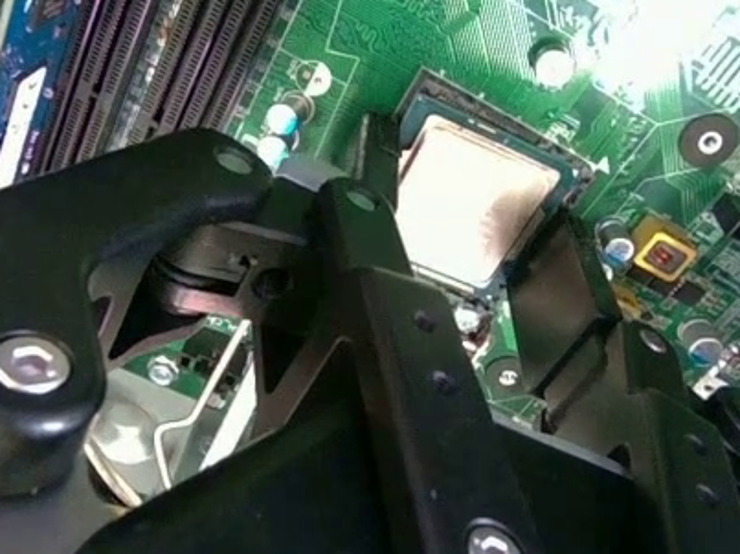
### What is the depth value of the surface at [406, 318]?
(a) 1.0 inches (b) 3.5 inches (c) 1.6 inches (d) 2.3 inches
b

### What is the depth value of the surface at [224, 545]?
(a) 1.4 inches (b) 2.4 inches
b

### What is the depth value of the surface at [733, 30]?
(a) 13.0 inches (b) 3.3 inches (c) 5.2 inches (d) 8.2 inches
c

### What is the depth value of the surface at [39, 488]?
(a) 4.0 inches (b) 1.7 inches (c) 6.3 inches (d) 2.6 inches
d

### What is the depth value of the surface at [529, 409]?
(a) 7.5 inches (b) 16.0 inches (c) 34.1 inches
a

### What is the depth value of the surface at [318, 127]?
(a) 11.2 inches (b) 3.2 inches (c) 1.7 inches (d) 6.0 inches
d

